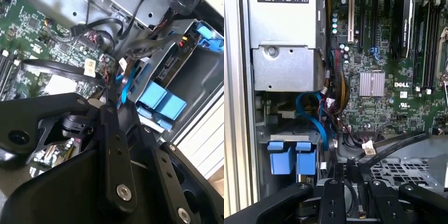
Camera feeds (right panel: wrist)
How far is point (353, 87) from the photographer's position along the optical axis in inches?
13.16

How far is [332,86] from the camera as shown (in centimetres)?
33.1

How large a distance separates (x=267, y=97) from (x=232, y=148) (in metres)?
0.22

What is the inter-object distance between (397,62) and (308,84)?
201mm

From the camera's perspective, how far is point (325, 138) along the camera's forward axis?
251mm

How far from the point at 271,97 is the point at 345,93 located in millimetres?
102

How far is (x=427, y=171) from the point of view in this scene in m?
0.33

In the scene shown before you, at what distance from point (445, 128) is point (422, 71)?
0.405 ft

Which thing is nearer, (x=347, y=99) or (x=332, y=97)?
(x=347, y=99)

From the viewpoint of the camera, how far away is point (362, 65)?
0.33 metres

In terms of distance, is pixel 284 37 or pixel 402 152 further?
pixel 402 152

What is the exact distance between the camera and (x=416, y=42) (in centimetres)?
31.3

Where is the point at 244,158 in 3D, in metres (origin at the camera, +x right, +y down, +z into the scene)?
(-0.188, 0.096, 0.377)

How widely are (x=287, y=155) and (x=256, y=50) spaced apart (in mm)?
118

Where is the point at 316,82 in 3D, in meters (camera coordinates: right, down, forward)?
(-0.022, -0.034, 0.208)

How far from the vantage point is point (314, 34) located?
0.601 feet

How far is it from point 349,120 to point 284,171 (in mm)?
164

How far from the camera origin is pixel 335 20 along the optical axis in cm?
30.7

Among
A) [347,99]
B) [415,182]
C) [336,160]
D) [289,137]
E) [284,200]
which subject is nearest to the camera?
[284,200]

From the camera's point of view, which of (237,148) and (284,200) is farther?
(237,148)

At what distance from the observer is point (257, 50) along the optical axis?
0.19 m

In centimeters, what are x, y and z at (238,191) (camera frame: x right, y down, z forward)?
(-20.8, 16.9, 38.8)

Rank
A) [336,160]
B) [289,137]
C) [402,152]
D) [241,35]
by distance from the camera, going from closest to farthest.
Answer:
[241,35] → [289,137] → [336,160] → [402,152]
